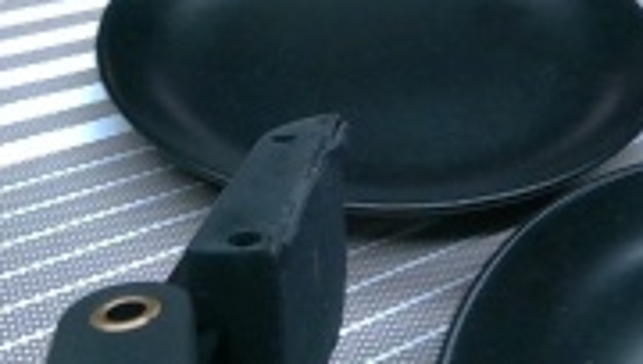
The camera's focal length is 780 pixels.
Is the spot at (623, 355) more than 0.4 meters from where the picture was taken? No
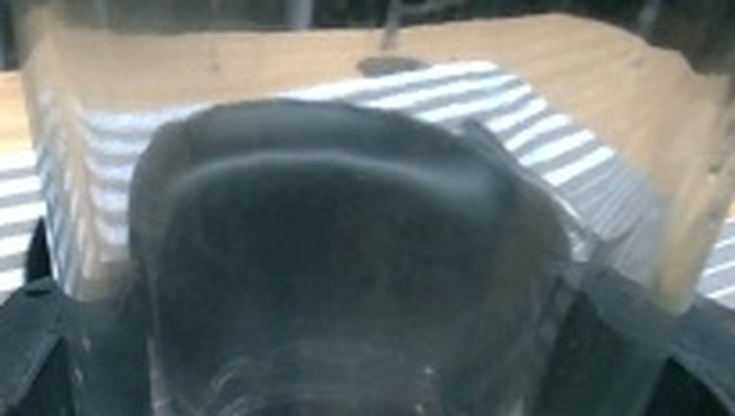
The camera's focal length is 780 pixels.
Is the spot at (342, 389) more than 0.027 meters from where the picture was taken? Yes
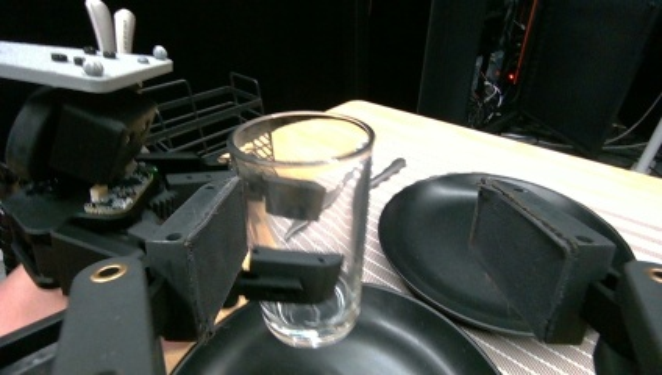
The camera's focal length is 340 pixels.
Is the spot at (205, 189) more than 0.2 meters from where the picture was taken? No
